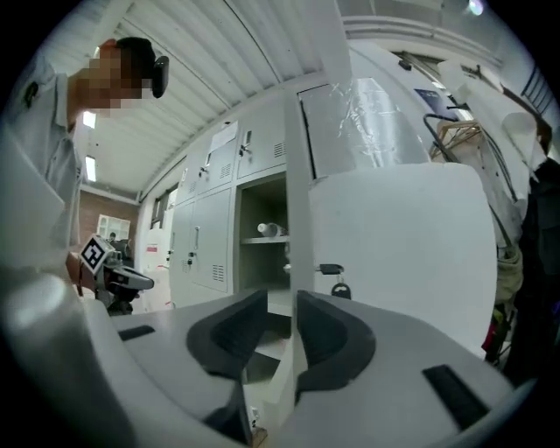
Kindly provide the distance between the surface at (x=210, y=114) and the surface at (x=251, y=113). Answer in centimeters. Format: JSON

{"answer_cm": 149.8}

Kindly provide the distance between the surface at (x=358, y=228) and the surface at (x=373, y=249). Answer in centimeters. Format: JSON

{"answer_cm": 5.4}

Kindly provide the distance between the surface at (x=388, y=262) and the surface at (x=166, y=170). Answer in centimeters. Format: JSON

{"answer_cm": 344.9}

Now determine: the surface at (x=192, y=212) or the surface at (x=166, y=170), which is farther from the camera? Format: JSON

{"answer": "surface at (x=166, y=170)"}

